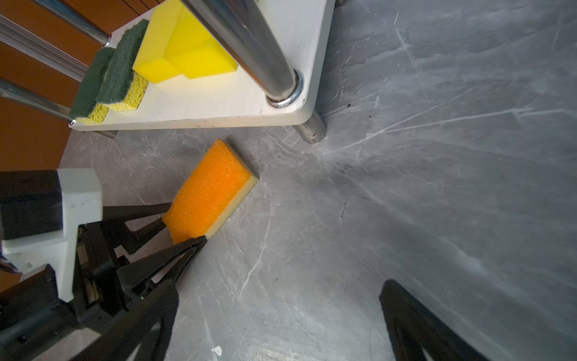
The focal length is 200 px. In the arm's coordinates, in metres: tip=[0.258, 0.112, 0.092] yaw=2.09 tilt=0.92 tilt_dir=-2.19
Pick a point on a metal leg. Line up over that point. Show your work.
Metal leg: at (311, 131)
Spot straight below the gripper: (329, 273)
Error right in the image ≈ -0.001 m
Error up in the image ≈ 0.111 m
Image right, in the arm's axes = (cos(yaw), sin(yaw)) = (cos(2.09), sin(2.09)) = (-0.496, 0.868)
Image up, in the arm's axes = (-sin(yaw), cos(yaw)) = (-0.868, -0.496)
Move = error right × image right + error up × image up = -0.001 × (-0.496, 0.868) + 0.111 × (-0.868, -0.496) = (-0.096, -0.056) m
Goal = tip + move = (0.258, 0.112) + (-0.096, -0.056) = (0.162, 0.056) m
Length of the move = √((-0.096)² + (-0.056)²) = 0.111 m
Lined up before the move (within 0.02 m)? 0.111 ≥ 0.02, so no
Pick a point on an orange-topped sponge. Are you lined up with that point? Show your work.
Orange-topped sponge: at (221, 181)
Spot straight below the gripper: (329, 273)
Error right in the image ≈ -0.106 m
Error up in the image ≈ 0.084 m
Image right, in the arm's axes = (cos(yaw), sin(yaw)) = (cos(2.09), sin(2.09)) = (-0.496, 0.868)
Image up, in the arm's axes = (-sin(yaw), cos(yaw)) = (-0.868, -0.496)
Move = error right × image right + error up × image up = -0.106 × (-0.496, 0.868) + 0.084 × (-0.868, -0.496) = (-0.020, -0.134) m
Goal = tip + move = (0.258, 0.112) + (-0.020, -0.134) = (0.238, -0.022) m
Length of the move = √((-0.020)² + (-0.134)²) = 0.135 m
Lined up (within 0.02 m)? 0.135 ≥ 0.02, so no
